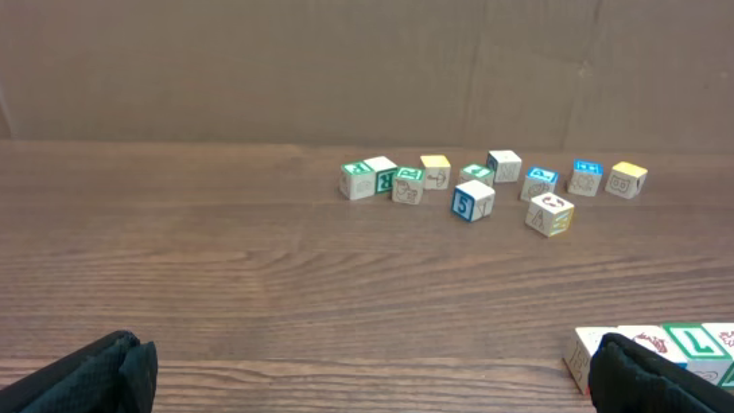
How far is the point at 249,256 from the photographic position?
1.300ft

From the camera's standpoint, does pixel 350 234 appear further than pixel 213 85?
No

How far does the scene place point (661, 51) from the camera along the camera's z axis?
1.901 feet

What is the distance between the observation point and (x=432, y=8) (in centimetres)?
54.9

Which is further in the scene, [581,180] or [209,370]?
[581,180]

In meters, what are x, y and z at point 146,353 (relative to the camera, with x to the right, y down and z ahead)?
(-0.049, 0.033, 0.096)

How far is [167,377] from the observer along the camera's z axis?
0.924ft

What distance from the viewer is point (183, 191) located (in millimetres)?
492

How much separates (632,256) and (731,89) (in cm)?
37.4

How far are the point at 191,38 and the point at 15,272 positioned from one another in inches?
13.82

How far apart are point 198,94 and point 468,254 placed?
43.1 centimetres

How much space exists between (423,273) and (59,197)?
404 millimetres

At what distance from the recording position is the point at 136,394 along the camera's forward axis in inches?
3.57

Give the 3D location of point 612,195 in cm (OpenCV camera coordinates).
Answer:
(29.3, -1.3, 52.6)

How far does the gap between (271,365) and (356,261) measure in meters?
0.13

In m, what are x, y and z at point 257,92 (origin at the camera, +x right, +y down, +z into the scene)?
(-0.151, -0.158, 0.602)

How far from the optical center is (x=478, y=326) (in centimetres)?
33.5

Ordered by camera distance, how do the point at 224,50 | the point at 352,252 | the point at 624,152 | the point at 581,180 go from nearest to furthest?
the point at 352,252, the point at 581,180, the point at 224,50, the point at 624,152

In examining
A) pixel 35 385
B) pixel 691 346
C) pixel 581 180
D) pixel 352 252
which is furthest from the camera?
pixel 581 180

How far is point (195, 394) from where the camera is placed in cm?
27.2

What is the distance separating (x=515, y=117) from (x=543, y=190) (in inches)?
6.74

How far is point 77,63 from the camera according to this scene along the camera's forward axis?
22.90 inches
